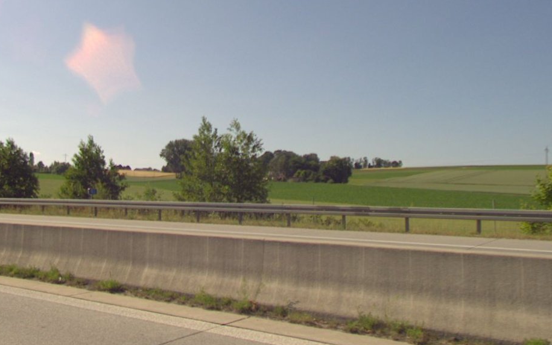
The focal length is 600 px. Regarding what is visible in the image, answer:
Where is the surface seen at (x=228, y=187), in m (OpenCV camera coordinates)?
(-2.21, 0.66, 27.89)

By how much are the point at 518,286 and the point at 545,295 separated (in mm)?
221

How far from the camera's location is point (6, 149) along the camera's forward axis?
37.7m

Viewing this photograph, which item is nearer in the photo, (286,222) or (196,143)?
(286,222)

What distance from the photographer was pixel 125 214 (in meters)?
25.3

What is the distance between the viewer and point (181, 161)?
28633 mm

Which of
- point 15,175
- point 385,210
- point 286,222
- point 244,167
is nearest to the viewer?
point 385,210

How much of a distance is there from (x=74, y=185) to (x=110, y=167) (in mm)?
2403

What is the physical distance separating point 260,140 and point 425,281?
2307cm

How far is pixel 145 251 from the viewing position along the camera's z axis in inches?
315

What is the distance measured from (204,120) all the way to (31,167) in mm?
16187

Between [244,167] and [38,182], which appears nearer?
[244,167]

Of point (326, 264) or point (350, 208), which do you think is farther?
point (350, 208)

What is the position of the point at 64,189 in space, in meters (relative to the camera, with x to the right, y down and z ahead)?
(-12.46, 0.94, 34.12)

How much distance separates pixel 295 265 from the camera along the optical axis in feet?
22.7

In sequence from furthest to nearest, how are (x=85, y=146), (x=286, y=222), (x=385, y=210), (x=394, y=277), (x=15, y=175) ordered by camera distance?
(x=15, y=175)
(x=85, y=146)
(x=286, y=222)
(x=385, y=210)
(x=394, y=277)

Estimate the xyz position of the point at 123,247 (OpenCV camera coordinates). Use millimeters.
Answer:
(-2128, 1026, 8242)

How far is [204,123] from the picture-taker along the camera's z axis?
2945cm

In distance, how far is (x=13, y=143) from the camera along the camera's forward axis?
125 ft

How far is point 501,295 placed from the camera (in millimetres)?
5826

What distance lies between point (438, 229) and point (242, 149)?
1072cm

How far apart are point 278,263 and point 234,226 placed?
1509 cm

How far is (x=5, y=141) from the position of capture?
37573 millimetres
